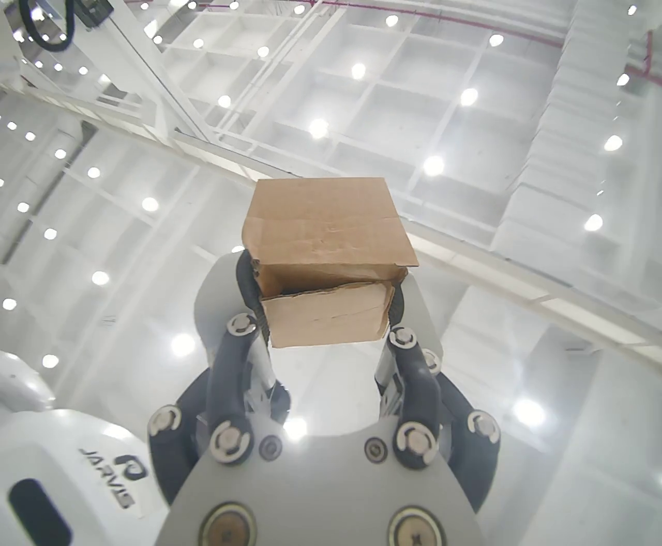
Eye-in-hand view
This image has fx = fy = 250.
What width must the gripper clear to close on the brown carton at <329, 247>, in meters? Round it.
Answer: 0.07 m
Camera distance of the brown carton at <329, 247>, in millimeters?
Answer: 114 mm
